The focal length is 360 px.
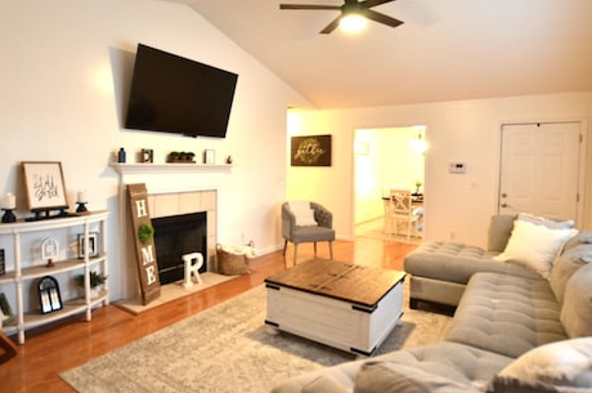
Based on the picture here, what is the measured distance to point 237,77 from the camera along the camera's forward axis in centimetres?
455

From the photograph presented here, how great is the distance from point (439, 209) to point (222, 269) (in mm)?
3545

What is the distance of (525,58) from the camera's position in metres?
4.27

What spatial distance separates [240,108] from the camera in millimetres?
4844

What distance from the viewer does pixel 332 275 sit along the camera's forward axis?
10.2 ft

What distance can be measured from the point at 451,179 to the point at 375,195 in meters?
3.01

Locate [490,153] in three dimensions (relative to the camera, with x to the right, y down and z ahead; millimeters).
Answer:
(2825, -636, 5422)

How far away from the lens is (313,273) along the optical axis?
122 inches

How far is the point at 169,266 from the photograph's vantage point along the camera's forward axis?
407cm

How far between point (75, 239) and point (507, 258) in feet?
12.8

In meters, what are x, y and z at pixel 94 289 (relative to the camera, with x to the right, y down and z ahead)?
(-1.91, 0.87, 3.31)

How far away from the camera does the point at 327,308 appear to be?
107 inches

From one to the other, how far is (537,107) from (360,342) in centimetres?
442

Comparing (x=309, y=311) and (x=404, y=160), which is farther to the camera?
(x=404, y=160)

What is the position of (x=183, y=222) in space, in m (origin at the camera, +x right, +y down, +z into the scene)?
(-1.34, 0.30, 4.17)

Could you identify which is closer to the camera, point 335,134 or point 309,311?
point 309,311

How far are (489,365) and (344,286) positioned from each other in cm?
119

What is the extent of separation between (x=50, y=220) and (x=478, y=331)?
10.0 ft

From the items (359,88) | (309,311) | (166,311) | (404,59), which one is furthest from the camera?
(359,88)

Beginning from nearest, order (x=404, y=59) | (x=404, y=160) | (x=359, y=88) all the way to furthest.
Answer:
(x=404, y=59)
(x=359, y=88)
(x=404, y=160)

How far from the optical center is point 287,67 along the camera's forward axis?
5.17 metres

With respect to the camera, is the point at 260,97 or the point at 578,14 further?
the point at 260,97

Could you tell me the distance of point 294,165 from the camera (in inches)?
281
